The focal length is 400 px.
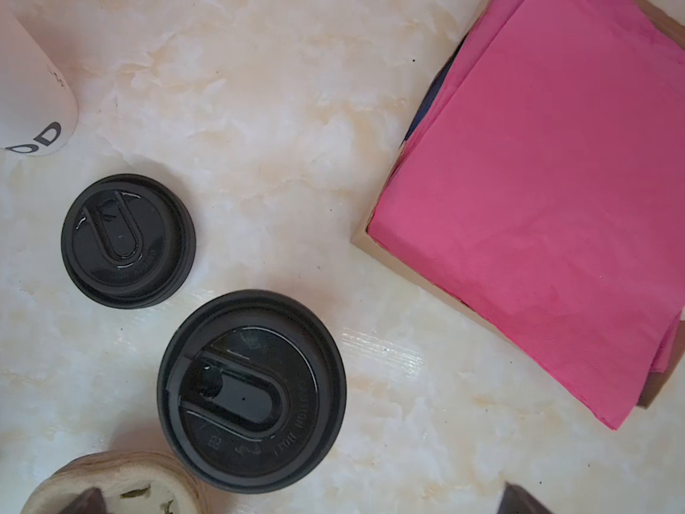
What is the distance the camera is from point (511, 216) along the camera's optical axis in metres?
0.27

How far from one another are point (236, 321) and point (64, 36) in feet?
0.88

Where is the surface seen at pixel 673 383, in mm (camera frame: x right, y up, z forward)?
(250, -92, 330)

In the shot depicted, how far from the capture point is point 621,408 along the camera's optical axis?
0.847 ft

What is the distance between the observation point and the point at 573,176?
0.28m

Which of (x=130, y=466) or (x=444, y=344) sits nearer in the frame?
(x=130, y=466)

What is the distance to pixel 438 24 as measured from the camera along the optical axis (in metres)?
0.33

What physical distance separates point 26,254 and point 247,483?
238 millimetres

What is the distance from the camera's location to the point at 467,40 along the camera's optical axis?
28.3 centimetres

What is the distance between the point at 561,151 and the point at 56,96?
0.33m

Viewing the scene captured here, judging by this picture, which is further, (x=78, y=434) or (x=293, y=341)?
(x=78, y=434)

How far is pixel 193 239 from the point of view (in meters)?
0.28

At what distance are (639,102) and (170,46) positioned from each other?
1.067 feet

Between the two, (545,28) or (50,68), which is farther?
(545,28)

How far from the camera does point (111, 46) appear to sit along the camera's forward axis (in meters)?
0.29

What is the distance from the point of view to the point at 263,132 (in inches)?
11.88

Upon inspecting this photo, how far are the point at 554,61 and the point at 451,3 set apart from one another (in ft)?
0.31

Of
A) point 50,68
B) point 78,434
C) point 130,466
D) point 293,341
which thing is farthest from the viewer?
point 78,434

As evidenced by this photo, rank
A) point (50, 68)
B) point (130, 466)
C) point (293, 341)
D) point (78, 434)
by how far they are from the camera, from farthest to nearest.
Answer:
point (78, 434)
point (50, 68)
point (130, 466)
point (293, 341)

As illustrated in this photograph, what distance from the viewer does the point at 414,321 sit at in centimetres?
30.7

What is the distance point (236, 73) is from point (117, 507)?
0.977 feet

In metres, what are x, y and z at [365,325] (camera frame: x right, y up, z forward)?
(0.016, -0.048, 0.302)

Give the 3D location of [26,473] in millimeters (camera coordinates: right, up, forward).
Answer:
(-231, -148, 262)
